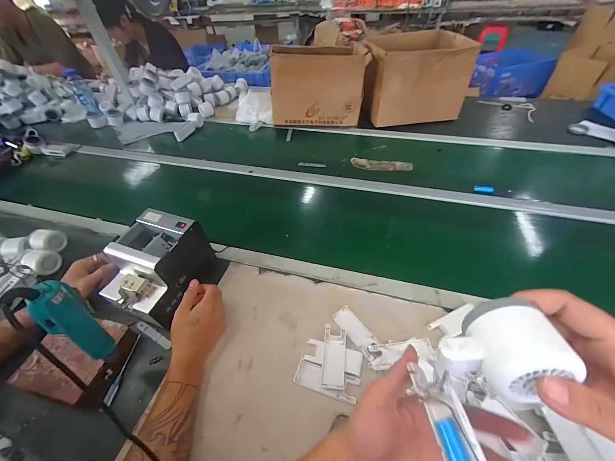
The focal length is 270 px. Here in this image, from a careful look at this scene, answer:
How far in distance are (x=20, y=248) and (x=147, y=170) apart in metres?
0.616

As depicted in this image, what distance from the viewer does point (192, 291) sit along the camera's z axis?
501mm

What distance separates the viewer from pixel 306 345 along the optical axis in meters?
0.496

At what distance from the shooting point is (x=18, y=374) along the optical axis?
44.8 centimetres

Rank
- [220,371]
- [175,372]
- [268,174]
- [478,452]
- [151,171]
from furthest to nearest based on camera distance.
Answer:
1. [151,171]
2. [268,174]
3. [220,371]
4. [175,372]
5. [478,452]

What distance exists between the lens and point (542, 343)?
18.8 cm

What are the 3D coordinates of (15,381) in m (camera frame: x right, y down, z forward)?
(-0.483, 0.250, 0.439)

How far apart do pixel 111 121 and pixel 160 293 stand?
3.680 ft

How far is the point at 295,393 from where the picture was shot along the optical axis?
440 millimetres

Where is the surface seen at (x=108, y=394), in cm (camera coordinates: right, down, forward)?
(-33.8, 27.8, 45.1)

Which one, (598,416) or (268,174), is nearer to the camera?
(598,416)

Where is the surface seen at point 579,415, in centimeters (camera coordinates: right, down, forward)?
(16.5, 11.2, 16.1)

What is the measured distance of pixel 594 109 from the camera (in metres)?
1.064

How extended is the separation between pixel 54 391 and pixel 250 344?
0.310 meters

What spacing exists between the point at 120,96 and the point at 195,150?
0.527 m

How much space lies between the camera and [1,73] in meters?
1.358

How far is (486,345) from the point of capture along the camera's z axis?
0.198 metres

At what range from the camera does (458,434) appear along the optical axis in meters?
0.212

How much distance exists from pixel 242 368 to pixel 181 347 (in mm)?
111

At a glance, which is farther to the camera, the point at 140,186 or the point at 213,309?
the point at 140,186

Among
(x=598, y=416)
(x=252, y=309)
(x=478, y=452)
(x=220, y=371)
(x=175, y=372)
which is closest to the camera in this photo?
(x=598, y=416)

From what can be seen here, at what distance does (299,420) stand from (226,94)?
1.376m

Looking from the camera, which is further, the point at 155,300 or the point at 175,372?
the point at 155,300
